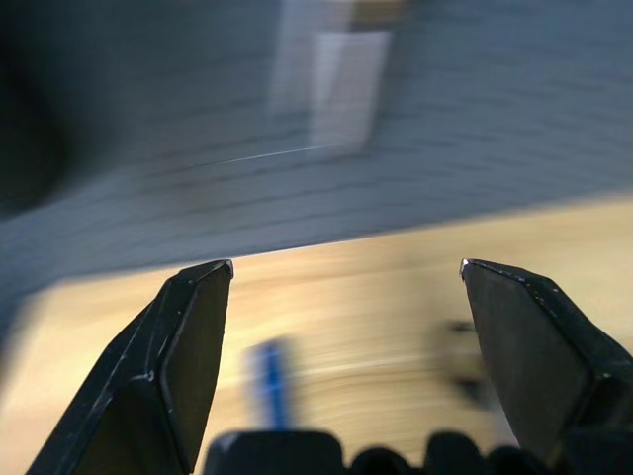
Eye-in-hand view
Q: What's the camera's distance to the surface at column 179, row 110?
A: Around 0.192 metres.
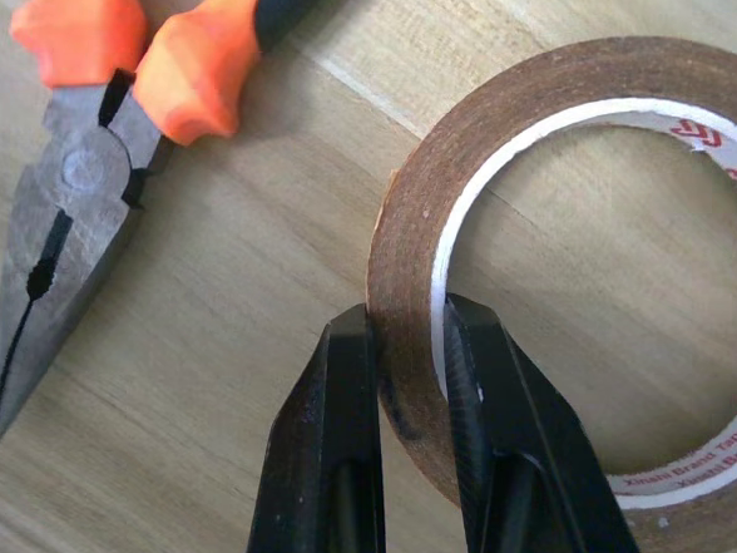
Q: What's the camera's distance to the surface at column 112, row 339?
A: Around 0.111 metres.
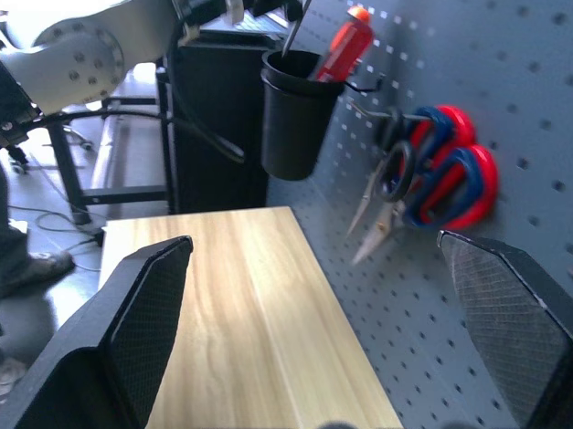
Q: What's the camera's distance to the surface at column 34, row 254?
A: Around 1.205 metres.
